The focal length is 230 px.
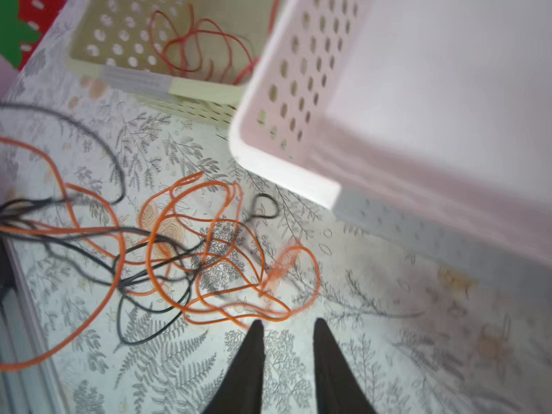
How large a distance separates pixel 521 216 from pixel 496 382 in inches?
3.50

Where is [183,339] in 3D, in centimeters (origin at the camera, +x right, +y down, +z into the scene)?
(-7.9, 10.6, 20.7)

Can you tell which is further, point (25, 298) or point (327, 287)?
point (25, 298)

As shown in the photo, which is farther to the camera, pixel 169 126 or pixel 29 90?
pixel 29 90

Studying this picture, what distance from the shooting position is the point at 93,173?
0.30 m

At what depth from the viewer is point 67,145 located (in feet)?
1.12

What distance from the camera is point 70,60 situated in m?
0.21

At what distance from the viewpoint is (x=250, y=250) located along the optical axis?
19.8 centimetres

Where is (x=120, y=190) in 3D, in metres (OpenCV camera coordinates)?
(-0.177, -0.018, 0.277)

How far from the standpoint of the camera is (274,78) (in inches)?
4.96

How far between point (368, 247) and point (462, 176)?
74 mm

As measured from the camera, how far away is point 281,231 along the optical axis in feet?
0.62

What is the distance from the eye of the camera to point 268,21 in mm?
235

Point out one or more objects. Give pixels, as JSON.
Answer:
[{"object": "orange cable", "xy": [226, 317]}, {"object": "black cable", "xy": [136, 342]}]

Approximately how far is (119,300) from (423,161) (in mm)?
299

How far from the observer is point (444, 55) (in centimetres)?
16.2

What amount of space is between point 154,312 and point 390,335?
0.20 m

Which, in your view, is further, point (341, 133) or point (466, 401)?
point (341, 133)
